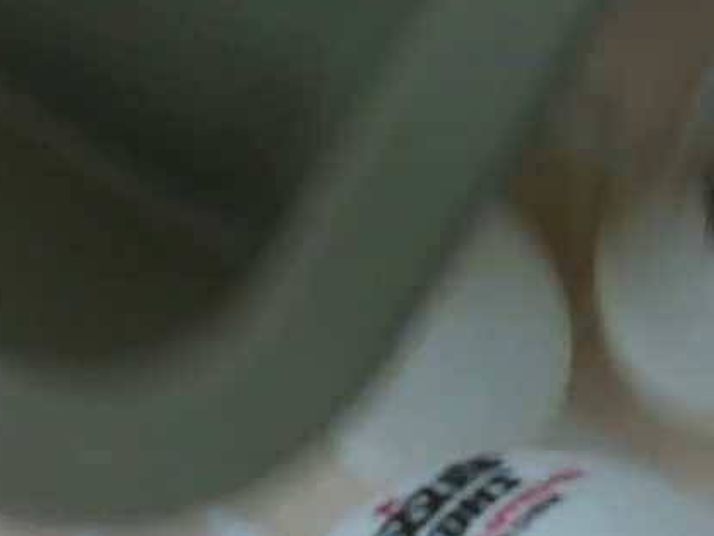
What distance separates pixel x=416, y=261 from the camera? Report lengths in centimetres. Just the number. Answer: 14.3
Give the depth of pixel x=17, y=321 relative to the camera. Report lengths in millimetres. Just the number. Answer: 162
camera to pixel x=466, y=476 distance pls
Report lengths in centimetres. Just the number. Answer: 10.7
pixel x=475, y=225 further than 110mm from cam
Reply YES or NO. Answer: YES.
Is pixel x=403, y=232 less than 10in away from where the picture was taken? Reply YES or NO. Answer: YES.
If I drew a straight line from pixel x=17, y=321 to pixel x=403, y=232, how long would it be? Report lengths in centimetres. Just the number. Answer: 4.4
